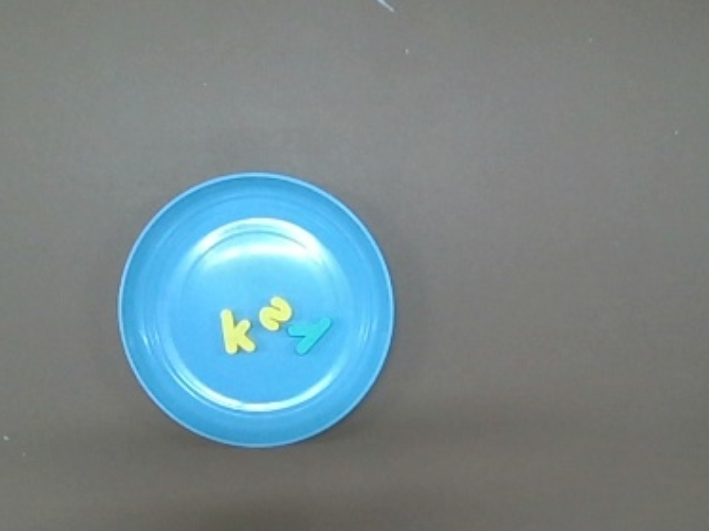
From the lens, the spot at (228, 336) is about 54 centimeters away.
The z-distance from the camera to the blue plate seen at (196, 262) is 54 centimeters.
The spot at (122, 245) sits 54 centimeters from the camera.
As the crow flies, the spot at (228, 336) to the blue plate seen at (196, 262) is 6 centimeters.
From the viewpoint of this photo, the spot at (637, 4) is 57 centimeters away.
